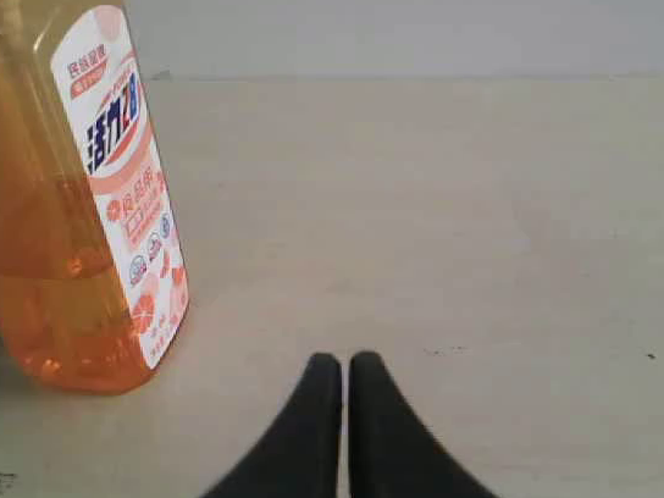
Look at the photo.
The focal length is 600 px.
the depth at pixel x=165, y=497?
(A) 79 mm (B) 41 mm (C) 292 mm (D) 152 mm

C

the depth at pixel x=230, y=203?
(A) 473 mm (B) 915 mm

A

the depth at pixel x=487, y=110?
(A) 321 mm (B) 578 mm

B

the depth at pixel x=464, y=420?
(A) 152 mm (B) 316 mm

B

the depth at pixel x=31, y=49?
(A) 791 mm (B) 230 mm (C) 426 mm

B

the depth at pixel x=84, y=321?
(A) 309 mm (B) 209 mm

A

